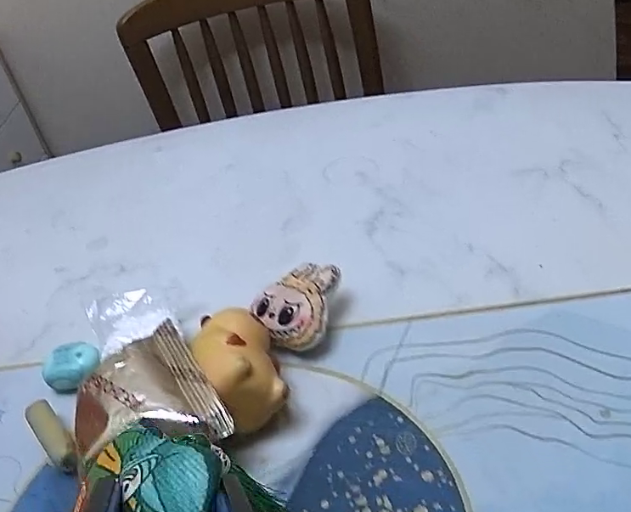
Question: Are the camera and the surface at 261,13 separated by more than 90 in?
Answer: Nope.

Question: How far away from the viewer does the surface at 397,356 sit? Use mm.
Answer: 349 mm.

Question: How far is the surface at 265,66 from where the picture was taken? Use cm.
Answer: 116 cm.

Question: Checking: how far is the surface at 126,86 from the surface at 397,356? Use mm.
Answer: 1078 mm.

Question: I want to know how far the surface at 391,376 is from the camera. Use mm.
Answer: 339 mm.

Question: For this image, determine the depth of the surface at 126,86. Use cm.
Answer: 125 cm.

